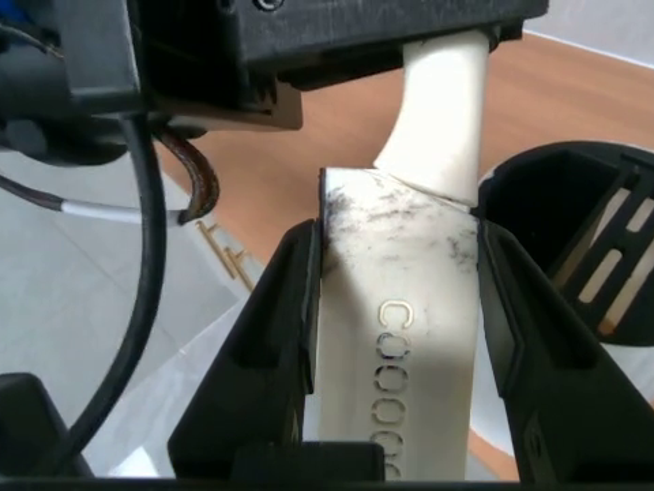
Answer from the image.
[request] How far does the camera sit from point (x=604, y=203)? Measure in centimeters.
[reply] About 26.5cm from the camera.
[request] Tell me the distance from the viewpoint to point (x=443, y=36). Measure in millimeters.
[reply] Close to 130mm.
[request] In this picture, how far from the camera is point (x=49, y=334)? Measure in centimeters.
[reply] Estimated at 111.8cm.
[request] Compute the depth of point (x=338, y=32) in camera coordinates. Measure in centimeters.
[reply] Somewhere near 12.6cm.
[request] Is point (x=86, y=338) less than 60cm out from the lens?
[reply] No
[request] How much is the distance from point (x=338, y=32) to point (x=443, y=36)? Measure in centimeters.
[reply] roughly 3.2cm
